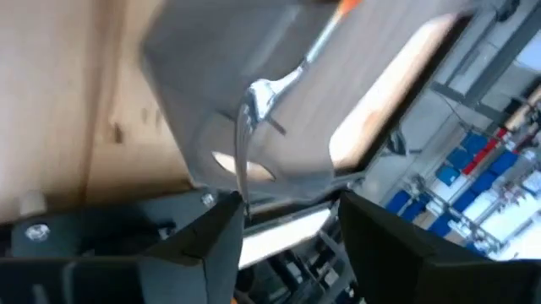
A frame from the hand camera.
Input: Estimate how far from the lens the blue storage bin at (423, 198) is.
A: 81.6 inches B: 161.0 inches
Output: B
